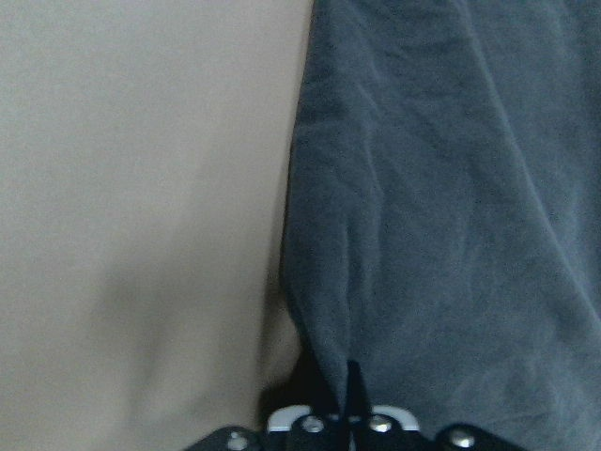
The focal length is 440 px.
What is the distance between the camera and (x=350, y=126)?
0.175 metres

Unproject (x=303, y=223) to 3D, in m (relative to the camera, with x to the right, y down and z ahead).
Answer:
(0.001, -0.002, 0.161)

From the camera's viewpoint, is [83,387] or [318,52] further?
[318,52]

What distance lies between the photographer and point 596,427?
0.236 m

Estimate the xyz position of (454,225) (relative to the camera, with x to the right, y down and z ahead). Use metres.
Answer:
(0.071, -0.001, 0.201)

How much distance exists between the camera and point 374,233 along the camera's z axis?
6.94 inches

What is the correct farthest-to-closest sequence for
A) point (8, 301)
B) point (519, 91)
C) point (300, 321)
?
1. point (519, 91)
2. point (300, 321)
3. point (8, 301)

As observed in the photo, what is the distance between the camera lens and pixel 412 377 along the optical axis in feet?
0.593

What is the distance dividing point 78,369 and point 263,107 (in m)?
0.103

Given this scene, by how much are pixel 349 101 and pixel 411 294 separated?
8.4cm

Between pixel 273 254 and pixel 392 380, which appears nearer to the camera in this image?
pixel 273 254

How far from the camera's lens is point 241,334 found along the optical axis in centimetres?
14.6

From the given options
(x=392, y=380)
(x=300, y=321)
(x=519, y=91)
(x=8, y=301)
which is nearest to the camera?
(x=8, y=301)

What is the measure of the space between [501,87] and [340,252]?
0.145m

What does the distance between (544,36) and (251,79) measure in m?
0.202

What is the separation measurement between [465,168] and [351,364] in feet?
0.373

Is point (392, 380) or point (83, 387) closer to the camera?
point (83, 387)

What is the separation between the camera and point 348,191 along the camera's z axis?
170 mm

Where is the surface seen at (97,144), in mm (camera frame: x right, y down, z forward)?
(-59, -24, 127)

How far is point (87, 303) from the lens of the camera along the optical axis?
12.3 centimetres

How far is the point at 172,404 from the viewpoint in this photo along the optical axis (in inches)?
5.19

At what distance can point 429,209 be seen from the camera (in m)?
0.194

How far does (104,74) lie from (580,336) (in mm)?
252
